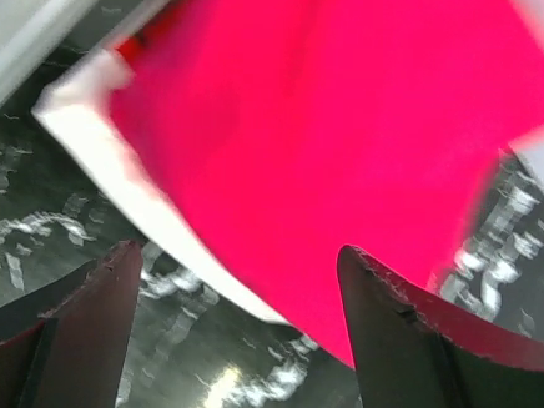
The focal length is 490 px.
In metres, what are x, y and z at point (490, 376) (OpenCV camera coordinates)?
(0.026, 0.021, 0.060)

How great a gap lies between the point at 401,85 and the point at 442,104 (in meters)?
0.031

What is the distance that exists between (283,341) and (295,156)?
0.453ft

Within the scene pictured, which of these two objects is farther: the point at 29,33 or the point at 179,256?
the point at 179,256

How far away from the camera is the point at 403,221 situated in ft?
0.962

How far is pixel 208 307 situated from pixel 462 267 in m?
0.217

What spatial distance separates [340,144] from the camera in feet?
0.870

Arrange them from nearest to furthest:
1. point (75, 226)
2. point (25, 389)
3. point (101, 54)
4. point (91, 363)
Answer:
1. point (25, 389)
2. point (91, 363)
3. point (101, 54)
4. point (75, 226)

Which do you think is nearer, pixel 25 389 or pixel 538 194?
pixel 25 389

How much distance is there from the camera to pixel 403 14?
265 millimetres

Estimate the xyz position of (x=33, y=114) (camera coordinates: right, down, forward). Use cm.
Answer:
(-11.9, -4.5, 23.3)

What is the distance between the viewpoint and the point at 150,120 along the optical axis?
8.51 inches

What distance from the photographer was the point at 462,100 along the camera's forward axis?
29.3cm

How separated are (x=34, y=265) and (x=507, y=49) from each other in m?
0.291

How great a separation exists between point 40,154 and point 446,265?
247 millimetres

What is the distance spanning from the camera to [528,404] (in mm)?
53

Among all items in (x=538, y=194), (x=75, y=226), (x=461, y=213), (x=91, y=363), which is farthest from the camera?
(x=538, y=194)

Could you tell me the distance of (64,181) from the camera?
0.245 m

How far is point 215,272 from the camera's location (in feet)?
0.908

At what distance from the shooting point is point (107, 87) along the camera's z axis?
0.216 meters

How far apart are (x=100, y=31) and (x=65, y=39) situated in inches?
0.70

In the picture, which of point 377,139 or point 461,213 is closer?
point 377,139

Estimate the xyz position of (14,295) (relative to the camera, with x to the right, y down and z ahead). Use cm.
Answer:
(-13.2, 4.7, 24.2)
